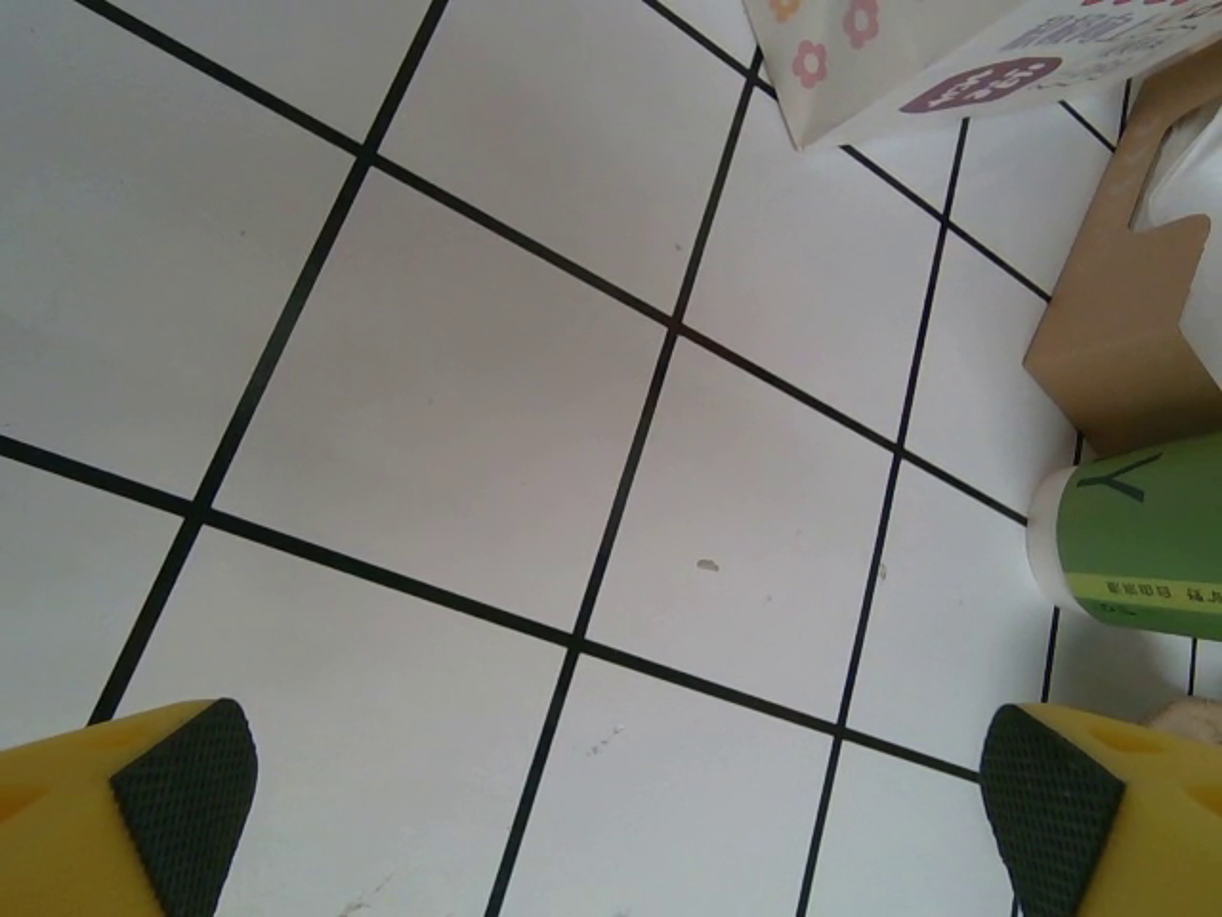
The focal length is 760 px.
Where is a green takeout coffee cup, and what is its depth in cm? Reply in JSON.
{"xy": [1127, 526], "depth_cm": 26.1}
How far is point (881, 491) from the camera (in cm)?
26.5
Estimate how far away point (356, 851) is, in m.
0.176
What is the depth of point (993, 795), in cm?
9.5
